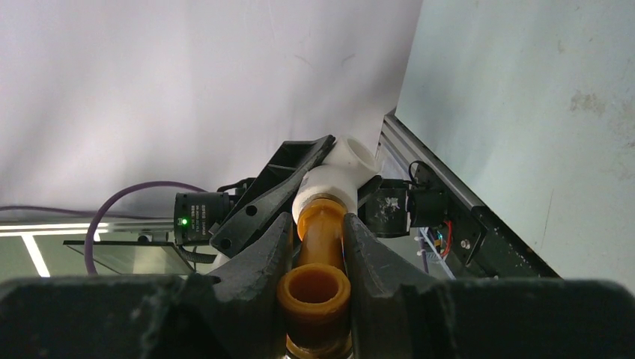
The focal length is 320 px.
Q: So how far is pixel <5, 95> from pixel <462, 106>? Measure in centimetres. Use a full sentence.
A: Measured in 3D, the distance from pixel <5, 95> to pixel <462, 106> is 82.7 cm.
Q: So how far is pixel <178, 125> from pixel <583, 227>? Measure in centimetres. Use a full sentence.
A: Measured in 3D, the distance from pixel <178, 125> to pixel <583, 227> is 70.4 cm.
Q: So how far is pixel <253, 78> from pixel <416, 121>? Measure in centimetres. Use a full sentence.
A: Measured in 3D, the distance from pixel <253, 78> to pixel <416, 121> is 34.6 cm.
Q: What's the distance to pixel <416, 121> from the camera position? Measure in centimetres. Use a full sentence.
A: Relative to the camera, pixel <416, 121> sits at a depth of 63.0 cm.
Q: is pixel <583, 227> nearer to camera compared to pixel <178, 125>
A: Yep
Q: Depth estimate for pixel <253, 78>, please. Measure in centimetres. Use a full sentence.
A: The distance from the camera to pixel <253, 78> is 67.4 cm.
